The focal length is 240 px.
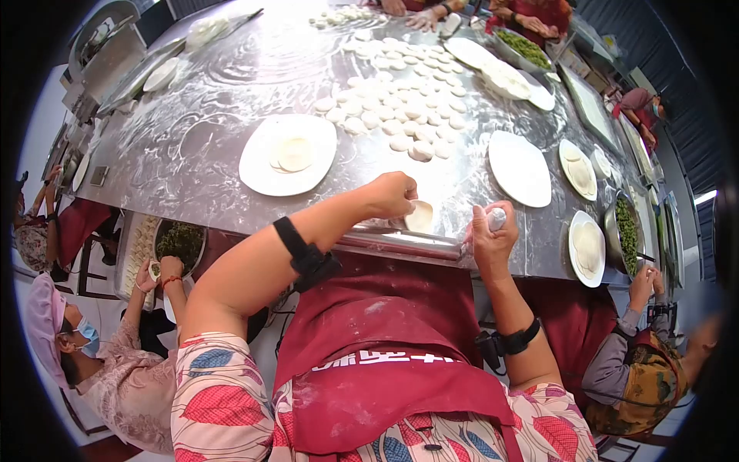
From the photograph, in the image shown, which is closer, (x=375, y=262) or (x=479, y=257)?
(x=479, y=257)

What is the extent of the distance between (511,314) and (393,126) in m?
0.400

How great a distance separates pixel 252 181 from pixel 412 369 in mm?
391

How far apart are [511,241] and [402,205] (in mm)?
164

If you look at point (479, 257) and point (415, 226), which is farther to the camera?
point (415, 226)

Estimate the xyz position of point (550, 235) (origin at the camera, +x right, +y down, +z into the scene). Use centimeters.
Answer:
(39.8, -0.7, 42.2)

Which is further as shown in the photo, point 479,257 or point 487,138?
point 487,138

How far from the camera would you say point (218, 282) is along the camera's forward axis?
0.212 meters

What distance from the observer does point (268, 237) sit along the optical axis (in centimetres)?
23.5

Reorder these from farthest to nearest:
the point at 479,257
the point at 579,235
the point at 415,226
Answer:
the point at 579,235 → the point at 415,226 → the point at 479,257

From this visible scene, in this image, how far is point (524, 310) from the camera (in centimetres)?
29.5

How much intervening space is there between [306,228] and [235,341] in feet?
0.465

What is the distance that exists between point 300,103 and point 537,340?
640 millimetres

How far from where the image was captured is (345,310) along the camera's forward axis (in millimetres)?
380

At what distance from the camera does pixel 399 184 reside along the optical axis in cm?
31.5

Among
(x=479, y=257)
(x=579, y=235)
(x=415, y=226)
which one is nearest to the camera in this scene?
(x=479, y=257)

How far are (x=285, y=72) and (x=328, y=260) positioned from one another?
19.79 inches

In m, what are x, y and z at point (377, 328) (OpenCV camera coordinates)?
(0.006, 0.134, 0.334)

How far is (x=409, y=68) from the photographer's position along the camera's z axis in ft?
1.591

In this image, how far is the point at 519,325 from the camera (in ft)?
0.964

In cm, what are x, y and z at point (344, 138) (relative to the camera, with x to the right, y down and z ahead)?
(-5.5, -19.2, 42.3)

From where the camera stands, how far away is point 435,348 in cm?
30.6

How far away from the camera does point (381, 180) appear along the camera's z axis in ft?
1.005
